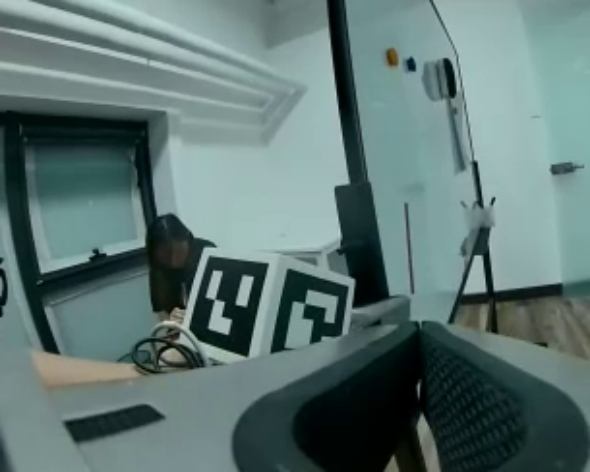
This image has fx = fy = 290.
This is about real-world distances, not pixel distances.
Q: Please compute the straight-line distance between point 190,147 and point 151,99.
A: 0.43 m
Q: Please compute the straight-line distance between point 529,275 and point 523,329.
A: 0.47 m
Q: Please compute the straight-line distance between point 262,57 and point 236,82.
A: 0.63 m
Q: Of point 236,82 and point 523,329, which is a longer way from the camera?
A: Point 236,82
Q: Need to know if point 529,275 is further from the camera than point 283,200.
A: Nope
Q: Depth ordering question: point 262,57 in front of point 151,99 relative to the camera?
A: Nope
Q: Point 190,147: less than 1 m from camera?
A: Nope
